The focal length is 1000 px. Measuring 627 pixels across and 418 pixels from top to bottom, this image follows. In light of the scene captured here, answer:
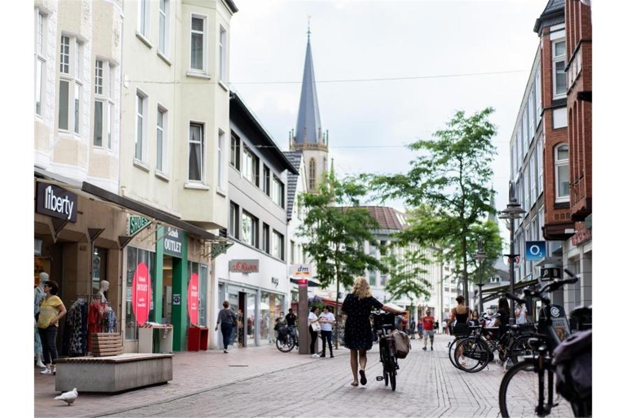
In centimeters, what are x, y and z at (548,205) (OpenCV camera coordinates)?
(778, -12, 3306)

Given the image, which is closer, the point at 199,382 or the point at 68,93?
the point at 199,382

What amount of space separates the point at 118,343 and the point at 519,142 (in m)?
39.4

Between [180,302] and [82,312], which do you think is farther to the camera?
[180,302]

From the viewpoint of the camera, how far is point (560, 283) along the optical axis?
7.64 meters

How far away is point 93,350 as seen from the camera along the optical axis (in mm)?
15375

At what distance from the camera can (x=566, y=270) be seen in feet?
25.9

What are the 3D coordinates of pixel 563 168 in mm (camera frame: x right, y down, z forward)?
(8455, -1386, 33812)

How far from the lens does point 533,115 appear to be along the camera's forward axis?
42500mm

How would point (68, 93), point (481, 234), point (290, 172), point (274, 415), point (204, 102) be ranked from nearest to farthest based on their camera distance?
point (274, 415) → point (68, 93) → point (204, 102) → point (481, 234) → point (290, 172)

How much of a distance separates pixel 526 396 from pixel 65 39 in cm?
1527

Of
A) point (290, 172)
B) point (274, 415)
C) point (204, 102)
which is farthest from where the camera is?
point (290, 172)

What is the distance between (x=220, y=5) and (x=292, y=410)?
2148 centimetres

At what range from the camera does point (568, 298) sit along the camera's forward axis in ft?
103

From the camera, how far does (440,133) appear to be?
41344mm

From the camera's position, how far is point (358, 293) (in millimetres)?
16188

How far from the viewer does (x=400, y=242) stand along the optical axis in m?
42.1

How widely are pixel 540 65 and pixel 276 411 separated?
26051 mm

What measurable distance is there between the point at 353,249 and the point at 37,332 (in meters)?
29.9

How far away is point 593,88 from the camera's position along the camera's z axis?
322 inches

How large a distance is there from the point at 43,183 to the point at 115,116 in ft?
16.7

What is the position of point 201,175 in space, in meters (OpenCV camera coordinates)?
(-3.42, -1.03, 30.39)

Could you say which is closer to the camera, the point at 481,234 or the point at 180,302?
the point at 180,302
